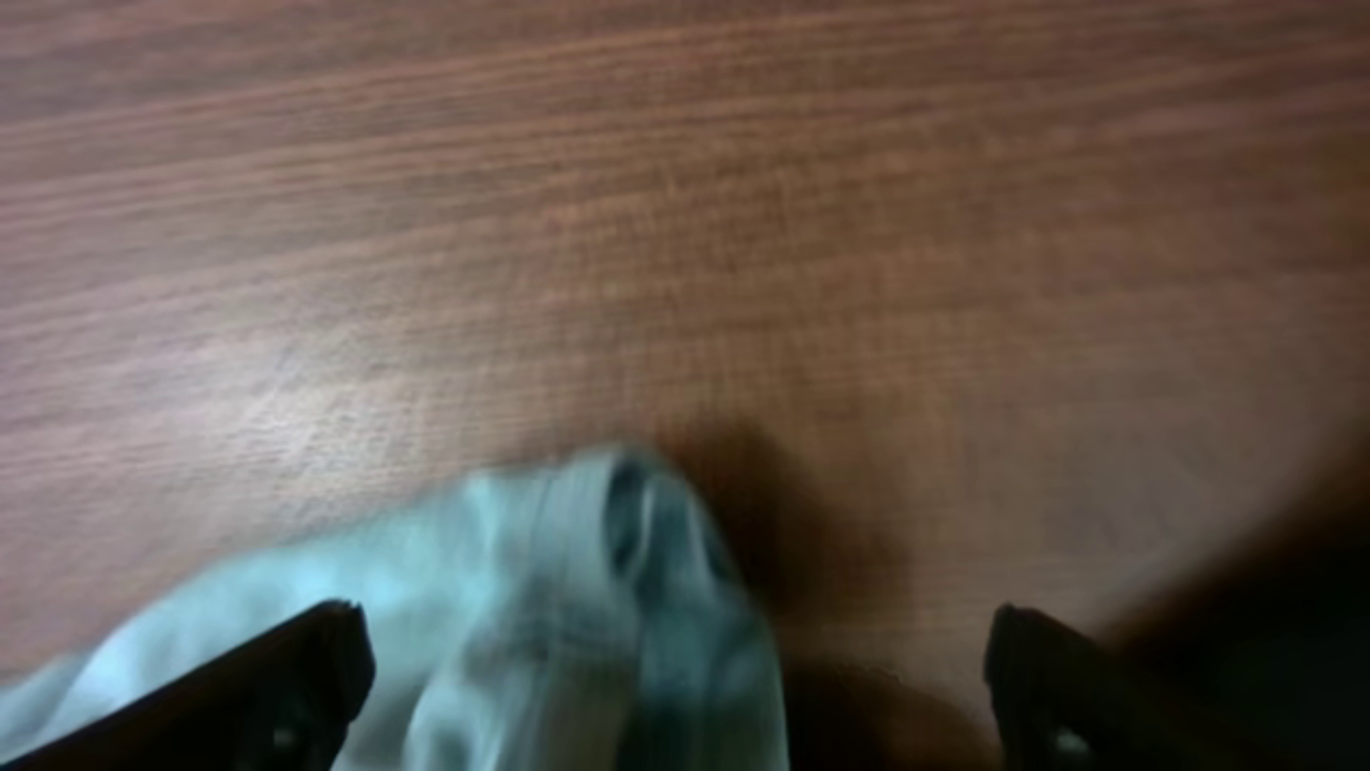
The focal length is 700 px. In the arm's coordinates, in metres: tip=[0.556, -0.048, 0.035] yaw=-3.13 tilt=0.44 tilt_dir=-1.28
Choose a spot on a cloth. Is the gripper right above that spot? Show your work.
Cloth: pixel (638, 622)
Where the gripper would land: (700, 575)
Error right in the image ≈ -0.011 m
Error up in the image ≈ -0.009 m
Image right, in the arm's axes = (cos(yaw), sin(yaw)) = (cos(-3.13), sin(-3.13)) = (-1.000, -0.012)
Image up, in the arm's axes = (-sin(yaw), cos(yaw)) = (0.012, -1.000)
Move = error right · image right + error up · image up = -0.011 · (-1.000, -0.012) + (-0.009) · (0.012, -1.000) = (0.011, 0.009) m
New position = tip + move = (0.556, -0.048) + (0.011, 0.009) = (0.567, -0.039) m
Distance to move = √(0.011² + 0.009²) = 0.014 m
Lined up (within 0.02 m)? 0.014 < 0.02, so yes
